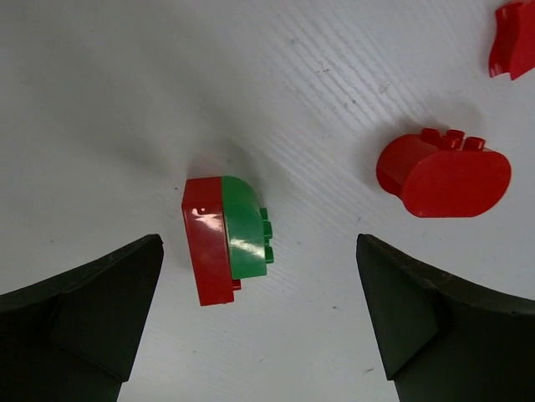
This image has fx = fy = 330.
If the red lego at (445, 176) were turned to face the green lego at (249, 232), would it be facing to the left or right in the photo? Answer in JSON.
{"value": "left"}
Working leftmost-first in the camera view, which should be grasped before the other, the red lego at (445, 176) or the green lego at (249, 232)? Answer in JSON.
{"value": "the green lego"}
